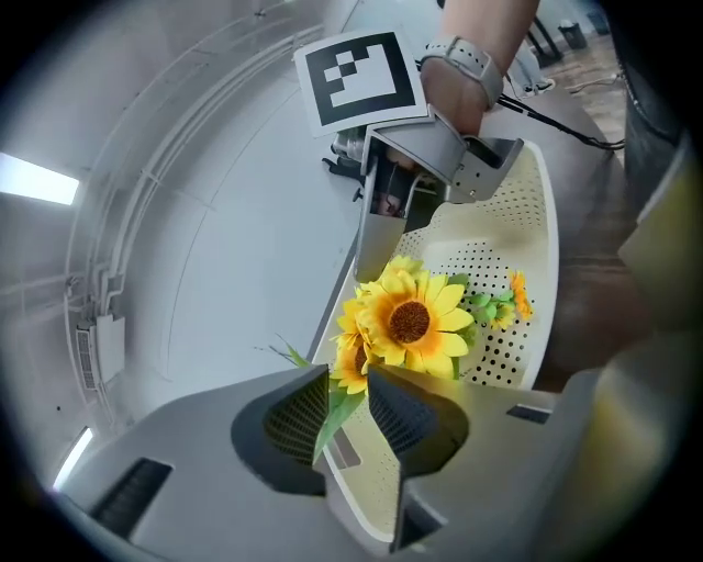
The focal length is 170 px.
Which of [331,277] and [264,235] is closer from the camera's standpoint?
[264,235]

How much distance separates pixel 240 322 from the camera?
1799mm

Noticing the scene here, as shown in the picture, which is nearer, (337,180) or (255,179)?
(255,179)

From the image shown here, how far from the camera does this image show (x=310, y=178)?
1.843 meters

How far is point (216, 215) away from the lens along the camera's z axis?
150.8 centimetres

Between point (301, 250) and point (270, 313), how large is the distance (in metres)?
0.877

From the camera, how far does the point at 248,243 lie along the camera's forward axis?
5.615ft

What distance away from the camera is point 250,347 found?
1.890 meters

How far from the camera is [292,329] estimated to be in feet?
6.825

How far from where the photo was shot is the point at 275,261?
1.864 m

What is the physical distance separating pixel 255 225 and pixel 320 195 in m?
0.868

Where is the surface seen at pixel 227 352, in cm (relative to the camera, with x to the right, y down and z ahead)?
(-164.8, 93.4, 177.2)

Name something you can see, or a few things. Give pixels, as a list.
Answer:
- flowers [409, 322]
- basket [535, 247]

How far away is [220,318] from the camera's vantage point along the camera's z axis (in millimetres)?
1694

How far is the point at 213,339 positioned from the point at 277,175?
86.70 inches

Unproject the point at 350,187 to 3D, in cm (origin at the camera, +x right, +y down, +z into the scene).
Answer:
(-3.7, -128.6, 206.4)

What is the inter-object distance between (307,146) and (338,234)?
1247 mm
